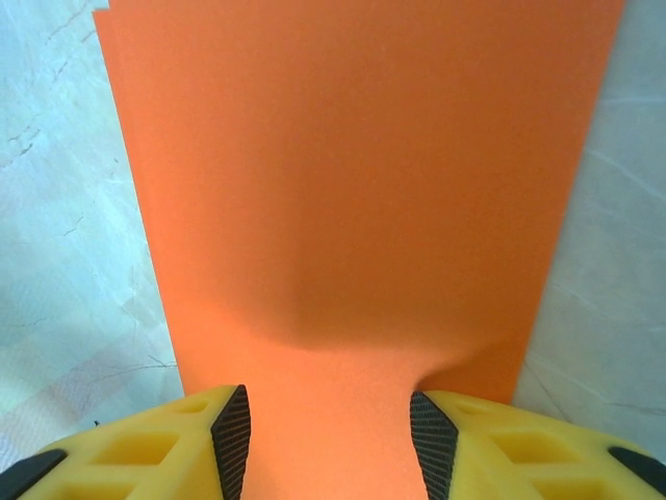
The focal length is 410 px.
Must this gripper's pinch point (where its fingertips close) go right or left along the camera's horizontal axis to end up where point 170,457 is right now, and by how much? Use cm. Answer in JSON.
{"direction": "left", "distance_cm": 2.6}

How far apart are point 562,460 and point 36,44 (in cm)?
14.3

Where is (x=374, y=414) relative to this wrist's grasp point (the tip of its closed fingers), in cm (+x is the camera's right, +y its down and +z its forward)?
(1.0, 0.5, 0.7)

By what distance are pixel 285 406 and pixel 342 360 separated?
30 millimetres

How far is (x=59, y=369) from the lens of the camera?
18.7cm

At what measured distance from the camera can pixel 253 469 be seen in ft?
0.457

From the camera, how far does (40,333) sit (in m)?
0.181

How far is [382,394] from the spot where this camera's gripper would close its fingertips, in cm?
1.2

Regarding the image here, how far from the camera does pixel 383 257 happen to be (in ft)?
0.261

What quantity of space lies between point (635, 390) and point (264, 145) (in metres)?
0.079

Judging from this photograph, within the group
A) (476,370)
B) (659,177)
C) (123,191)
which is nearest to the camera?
(659,177)

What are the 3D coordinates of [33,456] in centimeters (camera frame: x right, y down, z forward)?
(-4.5, 3.1, 6.2)

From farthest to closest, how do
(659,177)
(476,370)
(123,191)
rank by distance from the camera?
(123,191)
(476,370)
(659,177)

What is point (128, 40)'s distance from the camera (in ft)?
0.283

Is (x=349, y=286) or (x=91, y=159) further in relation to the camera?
(x=91, y=159)

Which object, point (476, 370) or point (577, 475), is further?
point (476, 370)

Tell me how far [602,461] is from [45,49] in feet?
0.468

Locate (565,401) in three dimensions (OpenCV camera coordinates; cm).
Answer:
(4.3, 2.7, 7.4)

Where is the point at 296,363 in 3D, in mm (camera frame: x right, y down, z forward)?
(-8, 29, 105)

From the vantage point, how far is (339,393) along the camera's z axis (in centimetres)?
10.2

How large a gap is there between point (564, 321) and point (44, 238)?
0.158 m

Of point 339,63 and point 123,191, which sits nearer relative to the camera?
point 339,63

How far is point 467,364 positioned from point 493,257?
24 millimetres

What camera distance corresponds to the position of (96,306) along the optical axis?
144 mm

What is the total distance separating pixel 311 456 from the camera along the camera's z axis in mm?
120

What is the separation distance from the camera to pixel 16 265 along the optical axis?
0.531ft

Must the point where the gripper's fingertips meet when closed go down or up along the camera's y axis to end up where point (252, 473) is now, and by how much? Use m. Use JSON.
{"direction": "down", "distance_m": 0.042}
